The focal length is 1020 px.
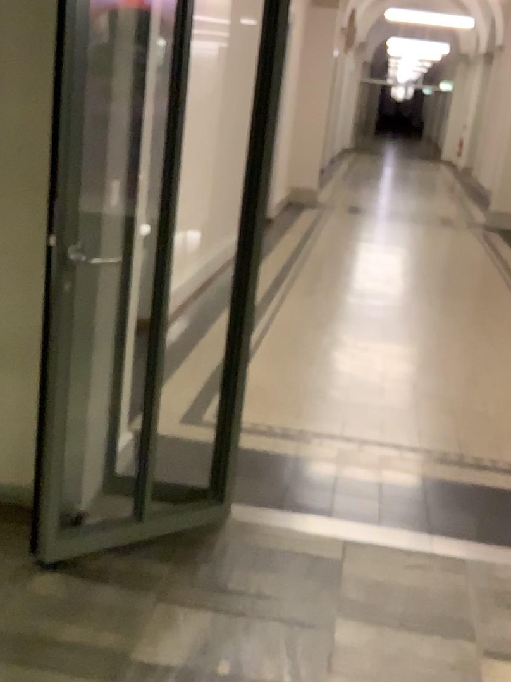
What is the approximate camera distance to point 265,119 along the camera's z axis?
357 cm

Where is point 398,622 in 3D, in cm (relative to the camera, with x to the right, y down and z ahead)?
(46, 92, 327)

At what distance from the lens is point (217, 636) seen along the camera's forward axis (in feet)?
10.1

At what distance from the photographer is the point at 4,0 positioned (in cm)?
342

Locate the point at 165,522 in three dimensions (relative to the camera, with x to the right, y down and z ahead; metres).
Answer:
(-0.33, 0.66, 3.67)

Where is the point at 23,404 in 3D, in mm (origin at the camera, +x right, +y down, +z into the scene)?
(-850, 231, 3720)

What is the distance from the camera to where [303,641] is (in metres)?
3.09

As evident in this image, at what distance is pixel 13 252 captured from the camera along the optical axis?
11.8ft

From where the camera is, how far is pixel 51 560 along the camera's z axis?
3.36 m

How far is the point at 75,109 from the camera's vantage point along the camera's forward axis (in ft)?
10.1

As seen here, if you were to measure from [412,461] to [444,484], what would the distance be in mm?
265

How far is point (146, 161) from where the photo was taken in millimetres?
3798

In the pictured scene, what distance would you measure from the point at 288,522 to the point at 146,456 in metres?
0.66

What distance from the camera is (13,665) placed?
9.17ft
